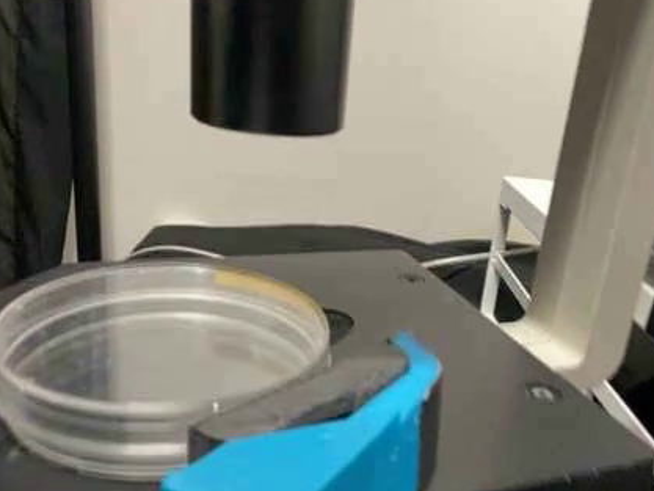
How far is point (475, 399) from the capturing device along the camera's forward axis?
23.2 centimetres

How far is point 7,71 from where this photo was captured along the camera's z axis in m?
0.85

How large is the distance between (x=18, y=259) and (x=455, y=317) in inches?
30.05

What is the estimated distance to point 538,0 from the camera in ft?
2.96

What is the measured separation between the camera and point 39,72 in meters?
0.85

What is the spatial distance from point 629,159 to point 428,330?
10.1cm

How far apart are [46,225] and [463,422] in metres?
0.80

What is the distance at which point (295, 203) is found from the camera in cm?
95.0

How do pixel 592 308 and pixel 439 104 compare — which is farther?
pixel 439 104

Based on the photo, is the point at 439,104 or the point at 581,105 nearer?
the point at 581,105

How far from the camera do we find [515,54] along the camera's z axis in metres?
0.92

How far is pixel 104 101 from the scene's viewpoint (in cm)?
87.9

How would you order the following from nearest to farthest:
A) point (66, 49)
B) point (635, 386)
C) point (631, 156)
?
point (631, 156), point (635, 386), point (66, 49)

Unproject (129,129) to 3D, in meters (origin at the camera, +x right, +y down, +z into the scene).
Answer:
(-0.242, -0.142, 0.894)

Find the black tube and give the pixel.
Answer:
[273,21]

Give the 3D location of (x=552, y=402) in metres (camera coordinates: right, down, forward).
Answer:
(0.076, 0.053, 0.233)

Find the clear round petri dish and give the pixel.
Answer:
[157, 364]

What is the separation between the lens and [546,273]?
30.8cm

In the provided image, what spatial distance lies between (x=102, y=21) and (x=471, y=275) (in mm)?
523
